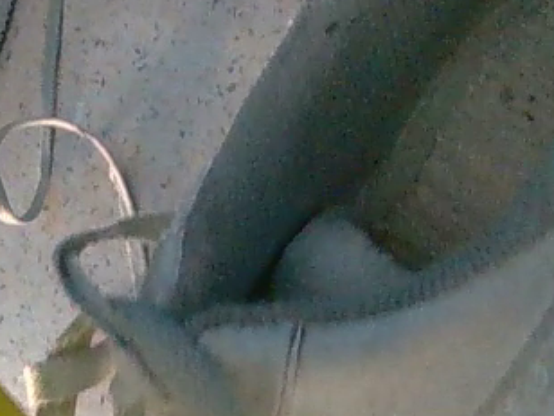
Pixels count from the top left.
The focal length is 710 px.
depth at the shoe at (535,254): 10.3 cm
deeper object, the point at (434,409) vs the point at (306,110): the point at (306,110)
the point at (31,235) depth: 30.5 cm
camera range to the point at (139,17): 29.1 cm
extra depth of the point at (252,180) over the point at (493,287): 2.5 cm
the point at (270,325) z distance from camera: 11.0 cm
